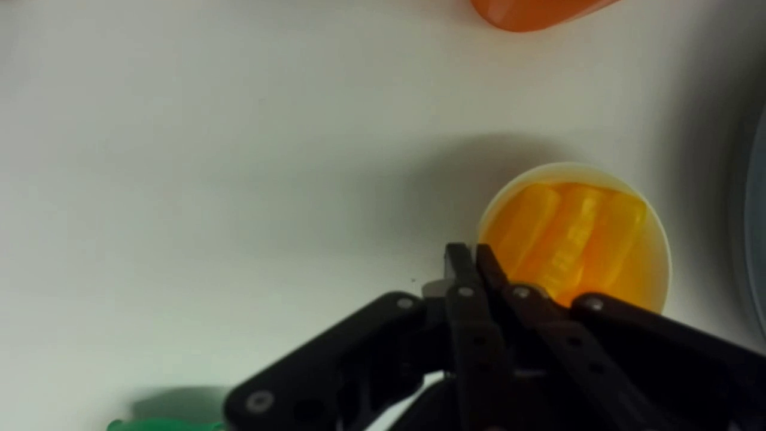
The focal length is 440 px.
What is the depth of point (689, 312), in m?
0.199
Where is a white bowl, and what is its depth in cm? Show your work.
Position in the image: (568, 172)
Edge pixels: (478, 227), (667, 241)
Apparent size = sqrt((667 - 478)^2 + (241 - 227)^2) = 190 px
True size: about 7.2 cm
Distance = focal length * true size / apparent size = 440 * 7.2 / 190 = 16.7 cm
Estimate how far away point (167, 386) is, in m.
0.216
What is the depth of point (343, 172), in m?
0.200
